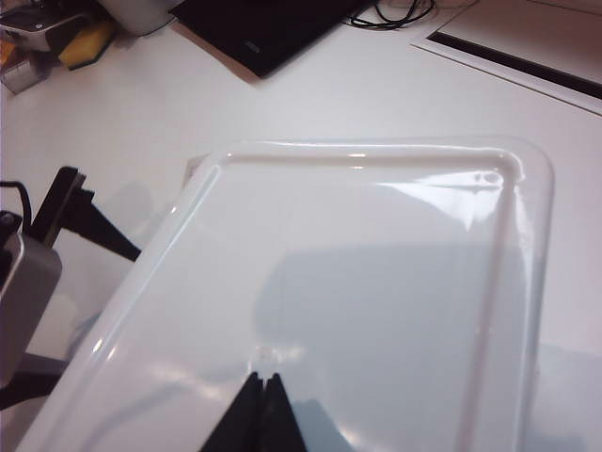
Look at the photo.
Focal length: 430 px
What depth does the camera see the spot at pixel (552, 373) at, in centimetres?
23
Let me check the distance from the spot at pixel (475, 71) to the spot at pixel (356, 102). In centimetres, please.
11
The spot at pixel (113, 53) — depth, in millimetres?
796
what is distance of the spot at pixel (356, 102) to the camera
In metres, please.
0.44
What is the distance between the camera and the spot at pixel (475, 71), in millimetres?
402
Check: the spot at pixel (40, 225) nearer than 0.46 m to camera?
Yes
